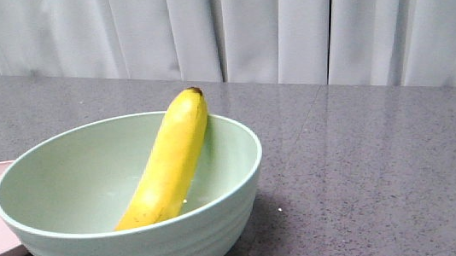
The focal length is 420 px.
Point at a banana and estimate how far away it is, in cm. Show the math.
Pixel: (165, 181)
Edge pixels: (149, 155), (193, 175)
Span in pixels = sqrt((193 - 149)**2 + (175 - 155)**2) = 48 px
Real span ~ 4.1 cm
Depth = focal length * real span / span in pixels = 420 * 4.1 / 48 = 35.9 cm
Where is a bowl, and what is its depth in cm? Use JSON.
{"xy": [64, 195], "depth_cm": 36.9}
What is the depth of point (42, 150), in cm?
35.8
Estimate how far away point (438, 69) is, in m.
0.678
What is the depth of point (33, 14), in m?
0.832
